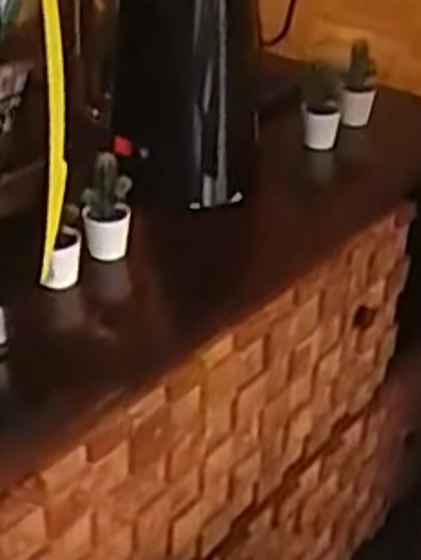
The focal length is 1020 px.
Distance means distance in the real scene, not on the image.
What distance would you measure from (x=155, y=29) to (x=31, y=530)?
698 mm

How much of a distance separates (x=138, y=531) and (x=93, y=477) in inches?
5.90

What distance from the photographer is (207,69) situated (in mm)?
1334

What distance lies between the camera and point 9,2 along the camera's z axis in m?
1.716

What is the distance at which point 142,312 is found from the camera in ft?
4.031

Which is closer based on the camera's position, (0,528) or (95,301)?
(0,528)

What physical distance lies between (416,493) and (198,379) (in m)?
1.082

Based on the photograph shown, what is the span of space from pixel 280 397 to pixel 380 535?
0.645 metres

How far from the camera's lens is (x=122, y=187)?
1.186m

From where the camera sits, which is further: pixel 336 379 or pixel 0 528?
pixel 336 379

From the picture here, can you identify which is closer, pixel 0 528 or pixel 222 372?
pixel 0 528

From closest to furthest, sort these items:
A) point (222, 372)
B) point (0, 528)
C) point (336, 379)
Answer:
1. point (0, 528)
2. point (222, 372)
3. point (336, 379)

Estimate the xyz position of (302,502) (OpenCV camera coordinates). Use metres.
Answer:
(0.135, 0.330, 1.508)

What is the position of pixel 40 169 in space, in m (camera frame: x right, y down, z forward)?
(-0.284, -0.185, 1.695)

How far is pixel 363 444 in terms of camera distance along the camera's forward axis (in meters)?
1.612

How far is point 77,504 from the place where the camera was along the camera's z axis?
0.996 metres

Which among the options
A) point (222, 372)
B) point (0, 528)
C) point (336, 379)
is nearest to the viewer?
point (0, 528)

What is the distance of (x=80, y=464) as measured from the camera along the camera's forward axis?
1.009 m

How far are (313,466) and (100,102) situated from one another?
2.007ft

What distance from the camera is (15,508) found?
3.087ft

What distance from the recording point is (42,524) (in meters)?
0.990

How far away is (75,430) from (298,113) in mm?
676

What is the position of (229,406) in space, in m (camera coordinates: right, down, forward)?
(0.023, 0.153, 1.224)
